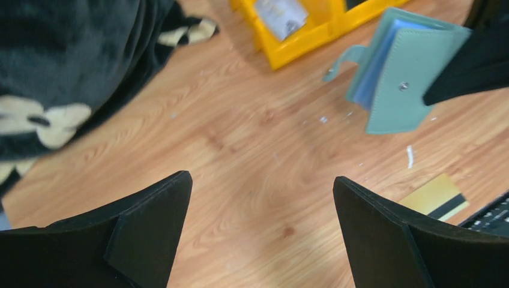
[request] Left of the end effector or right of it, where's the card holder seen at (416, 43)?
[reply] right
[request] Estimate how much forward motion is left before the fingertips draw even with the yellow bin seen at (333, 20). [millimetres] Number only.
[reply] 302
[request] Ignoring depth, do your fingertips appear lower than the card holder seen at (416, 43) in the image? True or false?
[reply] true
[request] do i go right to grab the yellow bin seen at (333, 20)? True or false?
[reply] true
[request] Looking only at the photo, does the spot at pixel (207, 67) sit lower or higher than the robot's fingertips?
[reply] higher
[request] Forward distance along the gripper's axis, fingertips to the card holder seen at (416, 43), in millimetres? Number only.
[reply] 127
